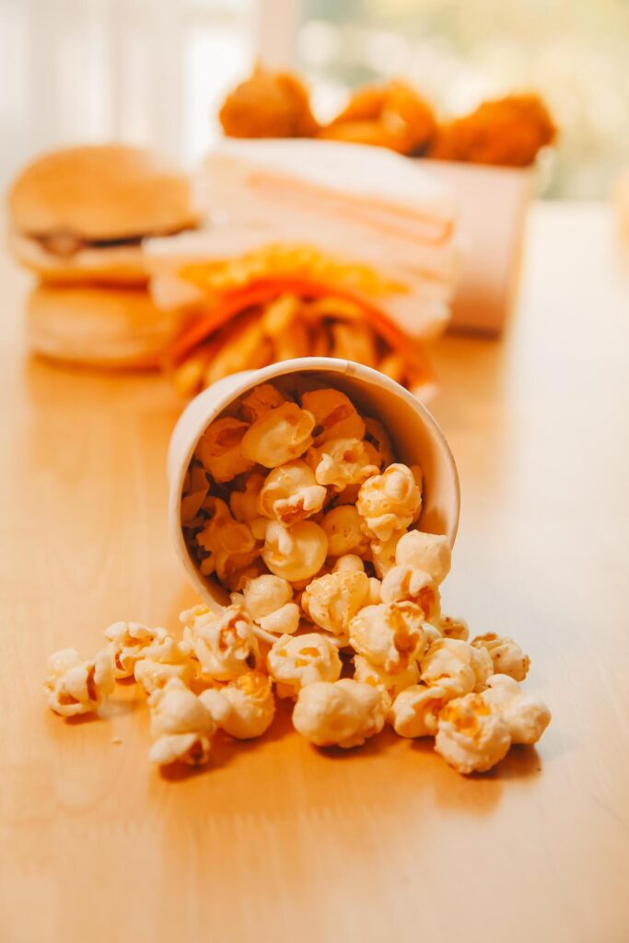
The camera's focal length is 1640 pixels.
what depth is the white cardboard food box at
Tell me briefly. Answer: From the lens, the white cardboard food box is about 91.6 centimeters away.
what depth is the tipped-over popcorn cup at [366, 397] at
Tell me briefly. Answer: From the lens, the tipped-over popcorn cup at [366, 397] is about 57.6 centimeters away.
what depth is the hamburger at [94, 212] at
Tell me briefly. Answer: From the lens, the hamburger at [94, 212] is about 80.9 centimeters away.
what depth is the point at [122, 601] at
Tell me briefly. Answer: From the lens, the point at [122, 601] is about 59.3 centimeters away.
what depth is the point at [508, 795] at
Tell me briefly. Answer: From the lens, the point at [508, 795] is about 50.0 centimeters away.
